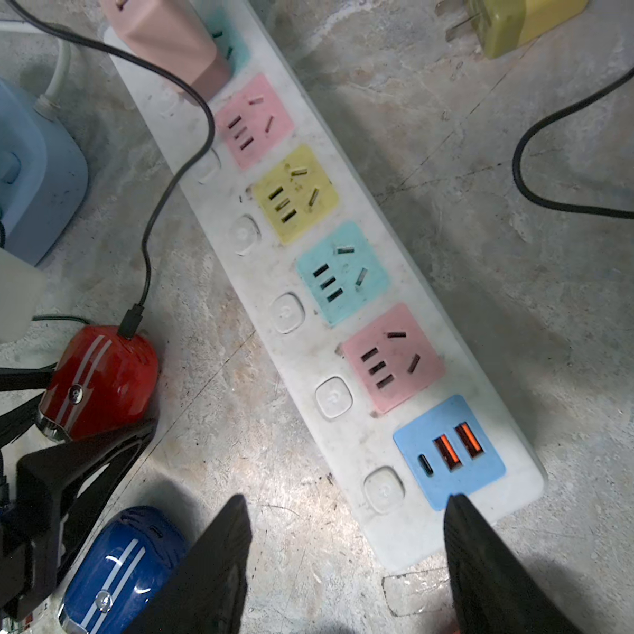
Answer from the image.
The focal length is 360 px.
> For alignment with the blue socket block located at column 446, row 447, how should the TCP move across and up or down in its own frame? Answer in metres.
Right 0.043 m, then down 0.026 m
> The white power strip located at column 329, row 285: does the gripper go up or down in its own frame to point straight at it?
Up
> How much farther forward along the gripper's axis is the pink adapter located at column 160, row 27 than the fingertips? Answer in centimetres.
11.6 cm
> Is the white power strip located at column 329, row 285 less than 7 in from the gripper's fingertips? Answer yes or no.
Yes
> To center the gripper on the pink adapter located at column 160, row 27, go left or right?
Left
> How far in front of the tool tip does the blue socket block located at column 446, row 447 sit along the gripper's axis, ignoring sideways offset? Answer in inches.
1.9 in
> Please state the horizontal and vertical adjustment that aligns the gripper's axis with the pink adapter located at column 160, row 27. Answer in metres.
Left 0.075 m, then up 0.121 m
